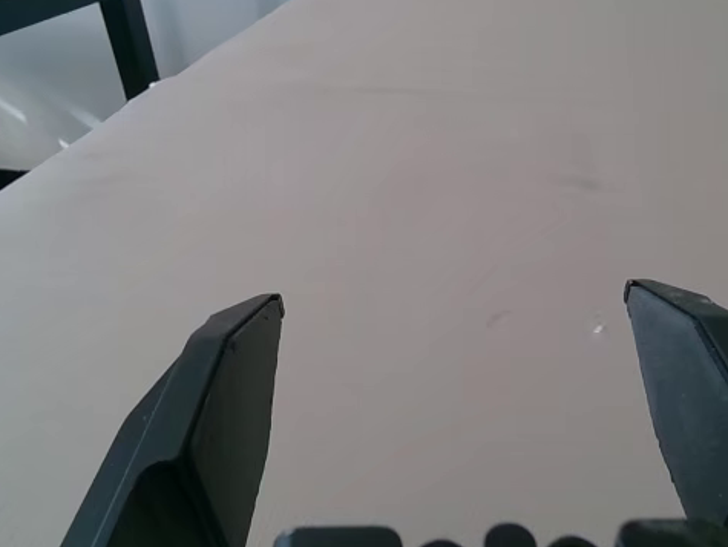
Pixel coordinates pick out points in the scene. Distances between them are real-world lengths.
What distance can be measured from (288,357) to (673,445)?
13.5cm

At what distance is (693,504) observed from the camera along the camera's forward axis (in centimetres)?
8.7

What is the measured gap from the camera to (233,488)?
0.092m

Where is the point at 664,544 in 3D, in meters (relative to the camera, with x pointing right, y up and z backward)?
(0.031, -0.028, -0.060)

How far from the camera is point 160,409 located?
8.6 centimetres

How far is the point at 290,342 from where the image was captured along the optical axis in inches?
8.41

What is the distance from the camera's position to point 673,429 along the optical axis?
0.317 ft

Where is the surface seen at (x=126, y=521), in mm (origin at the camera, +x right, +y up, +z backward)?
(-28, -29, -72)

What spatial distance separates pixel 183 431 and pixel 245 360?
0.076 ft

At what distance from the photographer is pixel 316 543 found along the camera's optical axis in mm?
64

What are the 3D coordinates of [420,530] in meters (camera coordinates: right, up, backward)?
(0.014, -0.065, -0.150)

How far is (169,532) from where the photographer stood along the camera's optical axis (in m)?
0.080

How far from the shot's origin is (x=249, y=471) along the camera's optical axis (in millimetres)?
100

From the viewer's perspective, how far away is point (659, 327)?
104 millimetres
